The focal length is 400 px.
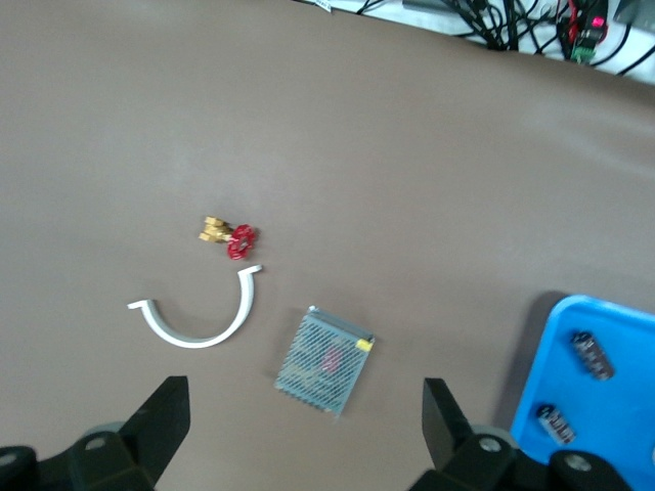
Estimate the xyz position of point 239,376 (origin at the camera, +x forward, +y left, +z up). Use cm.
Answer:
(58.9, 13.5, -18.9)

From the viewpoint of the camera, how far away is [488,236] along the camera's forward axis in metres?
0.555

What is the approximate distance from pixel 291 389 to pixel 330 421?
3.49 inches

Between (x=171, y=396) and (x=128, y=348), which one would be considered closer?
(x=171, y=396)

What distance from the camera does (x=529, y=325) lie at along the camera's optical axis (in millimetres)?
557

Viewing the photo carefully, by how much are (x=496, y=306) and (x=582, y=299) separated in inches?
4.22

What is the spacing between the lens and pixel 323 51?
56.0cm

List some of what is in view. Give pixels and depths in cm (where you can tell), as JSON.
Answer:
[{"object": "tray", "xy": [603, 408], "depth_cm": 55.2}, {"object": "capacitors", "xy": [559, 421], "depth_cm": 52.9}, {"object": "metal mesh box", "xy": [324, 360]}, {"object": "white curved strip", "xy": [195, 342], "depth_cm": 57.7}, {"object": "red-and-brass valve", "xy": [233, 234], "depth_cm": 53.8}]

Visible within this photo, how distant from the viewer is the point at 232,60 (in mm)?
570

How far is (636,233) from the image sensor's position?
0.541 meters

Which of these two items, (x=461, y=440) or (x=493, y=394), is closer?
(x=461, y=440)

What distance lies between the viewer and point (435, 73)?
21.69 inches

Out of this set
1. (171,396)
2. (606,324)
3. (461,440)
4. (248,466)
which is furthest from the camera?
(248,466)

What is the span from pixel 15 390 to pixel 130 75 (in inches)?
20.36

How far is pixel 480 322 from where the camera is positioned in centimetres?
56.1

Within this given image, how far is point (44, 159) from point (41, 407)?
0.385 m

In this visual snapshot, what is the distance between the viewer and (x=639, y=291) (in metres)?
0.545

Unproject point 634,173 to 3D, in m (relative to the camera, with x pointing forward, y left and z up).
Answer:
(0.538, -0.415, 0.105)
